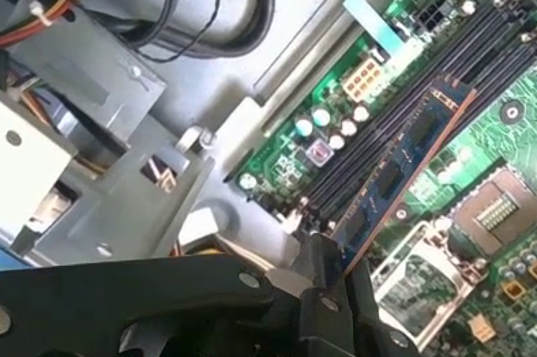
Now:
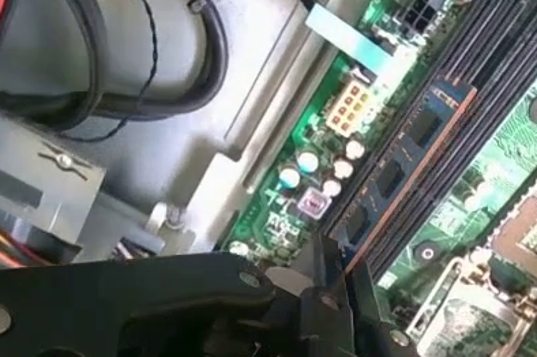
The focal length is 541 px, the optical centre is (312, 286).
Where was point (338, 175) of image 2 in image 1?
[344, 132]
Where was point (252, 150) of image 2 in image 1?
[276, 100]
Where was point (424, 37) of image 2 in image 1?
[431, 36]
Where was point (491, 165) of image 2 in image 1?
[463, 150]
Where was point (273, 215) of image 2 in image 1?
[282, 158]
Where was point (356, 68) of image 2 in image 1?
[374, 48]
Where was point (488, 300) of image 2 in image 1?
[442, 261]
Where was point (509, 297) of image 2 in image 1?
[459, 262]
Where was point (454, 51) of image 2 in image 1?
[451, 51]
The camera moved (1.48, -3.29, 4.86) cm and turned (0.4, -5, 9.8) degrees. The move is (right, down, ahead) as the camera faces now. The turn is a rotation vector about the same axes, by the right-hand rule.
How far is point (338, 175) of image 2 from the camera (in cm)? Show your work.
Match in image 1: (344, 132)
Lens distortion: small
Corrected for the turn = (344, 132) rotated by (-0.4, 5, -9.8) degrees = (365, 128)
Parallax in y = 128 - 175 = -47 px
Pixels from centre = 128 - 286 = -158 px
Depth = (focal length × move down - pixels from centre × move ahead) / parallax = (541 × (-3.29) - (-158) × 4.86) / (-47) = (-1779.89 - (-767.88)) / (-47) = -1012.01 / (-47) = 21.5 cm
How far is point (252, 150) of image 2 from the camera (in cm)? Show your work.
Match in image 1: (276, 100)
Lens distortion: small
Corrected for the turn = (276, 100) rotated by (-0.4, 5, -9.8) degrees = (292, 110)
Parallax in x = 292 - 252 = 40 px
Pixels from centre = 292 - 312 = -20 px
Depth = (focal length × move right - pixels from centre × move ahead) / parallax = (541 × 1.48 - (-20) × 4.86) / 40 = (800.68 - (-97.2)) / 40 = 897.88 / 40 = 22.4 cm
